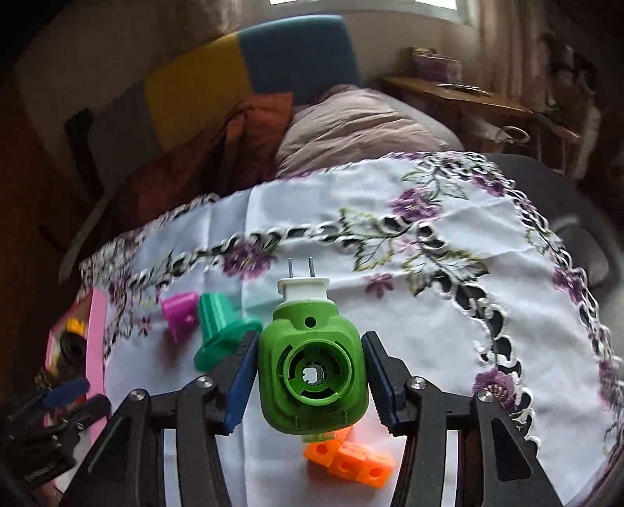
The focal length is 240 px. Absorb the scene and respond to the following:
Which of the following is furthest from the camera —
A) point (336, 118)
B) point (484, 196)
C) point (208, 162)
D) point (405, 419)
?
point (208, 162)

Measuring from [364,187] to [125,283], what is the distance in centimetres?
38.3

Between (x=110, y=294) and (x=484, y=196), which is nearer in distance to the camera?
(x=484, y=196)

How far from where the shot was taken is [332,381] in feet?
0.311

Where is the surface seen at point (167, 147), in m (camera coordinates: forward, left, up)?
(0.679, 0.526, 0.461)

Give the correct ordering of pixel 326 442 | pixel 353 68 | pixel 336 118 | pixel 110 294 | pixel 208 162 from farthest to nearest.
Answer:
1. pixel 353 68
2. pixel 208 162
3. pixel 336 118
4. pixel 110 294
5. pixel 326 442

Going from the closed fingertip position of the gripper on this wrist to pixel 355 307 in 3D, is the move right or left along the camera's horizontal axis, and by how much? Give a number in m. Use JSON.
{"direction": "right", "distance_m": 0.038}

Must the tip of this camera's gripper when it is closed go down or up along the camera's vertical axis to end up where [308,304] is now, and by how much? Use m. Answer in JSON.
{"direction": "up", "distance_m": 0.022}

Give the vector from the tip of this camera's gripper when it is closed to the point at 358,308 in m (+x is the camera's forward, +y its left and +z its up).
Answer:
(0.079, -0.041, 0.005)

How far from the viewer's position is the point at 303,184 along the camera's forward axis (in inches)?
13.18

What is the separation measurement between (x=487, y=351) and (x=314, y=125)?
52.5cm

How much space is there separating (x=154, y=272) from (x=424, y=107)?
2.939ft

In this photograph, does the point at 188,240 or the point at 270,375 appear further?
the point at 188,240

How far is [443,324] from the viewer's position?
182 mm

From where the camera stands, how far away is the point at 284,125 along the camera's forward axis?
0.510 m

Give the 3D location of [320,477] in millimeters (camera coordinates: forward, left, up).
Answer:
(127, -7, -148)

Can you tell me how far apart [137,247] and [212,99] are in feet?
1.971

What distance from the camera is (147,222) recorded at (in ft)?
1.571

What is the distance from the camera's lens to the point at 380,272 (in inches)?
8.80

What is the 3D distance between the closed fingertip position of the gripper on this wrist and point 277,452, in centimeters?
10.5

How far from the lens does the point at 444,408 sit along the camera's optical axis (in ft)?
0.201

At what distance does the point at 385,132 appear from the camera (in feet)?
1.314

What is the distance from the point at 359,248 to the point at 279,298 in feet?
0.318

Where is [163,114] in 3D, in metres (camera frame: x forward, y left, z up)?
(0.593, 0.522, 0.562)

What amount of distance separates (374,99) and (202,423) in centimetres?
65.8

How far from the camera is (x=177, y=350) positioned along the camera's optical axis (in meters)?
0.211

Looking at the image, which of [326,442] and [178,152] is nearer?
[326,442]
